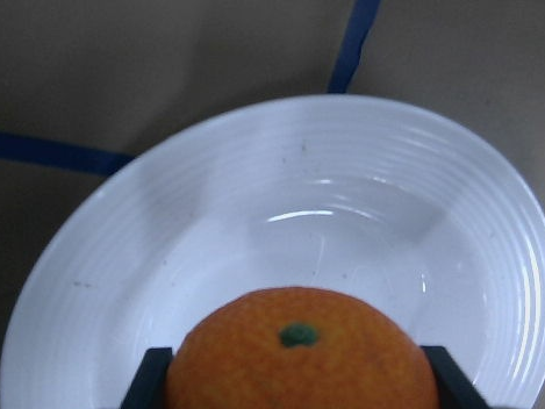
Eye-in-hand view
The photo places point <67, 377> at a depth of 0.19 metres.
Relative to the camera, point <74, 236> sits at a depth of 0.17 metres.
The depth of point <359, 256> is 0.23 metres.
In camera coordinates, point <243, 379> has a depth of 0.13 metres.
